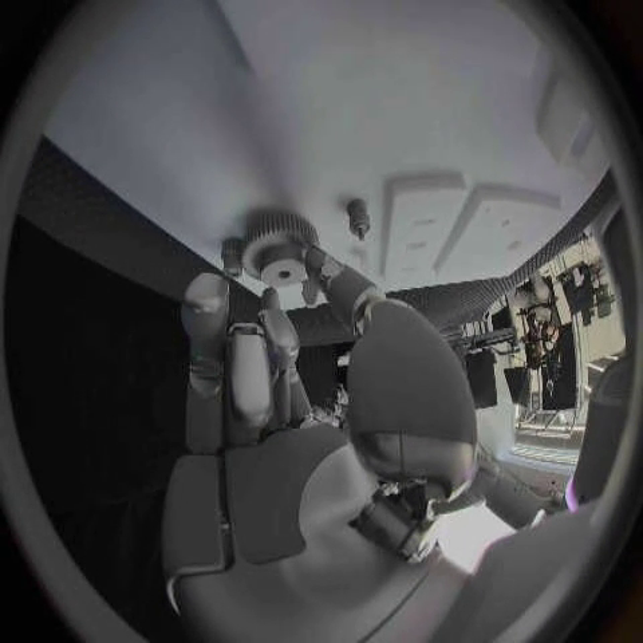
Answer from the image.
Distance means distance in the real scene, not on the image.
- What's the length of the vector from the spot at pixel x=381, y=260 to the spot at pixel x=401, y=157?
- 10.0 cm.
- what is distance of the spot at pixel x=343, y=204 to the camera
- 11.1 cm.
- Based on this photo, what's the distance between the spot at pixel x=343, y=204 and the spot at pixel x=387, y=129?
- 5.1 cm.
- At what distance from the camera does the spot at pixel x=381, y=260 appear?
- 17.3 cm.
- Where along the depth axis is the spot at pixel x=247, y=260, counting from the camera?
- 12.6 cm.
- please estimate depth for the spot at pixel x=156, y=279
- 16.9 cm.
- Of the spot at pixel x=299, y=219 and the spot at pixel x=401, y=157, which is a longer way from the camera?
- The spot at pixel x=299, y=219.
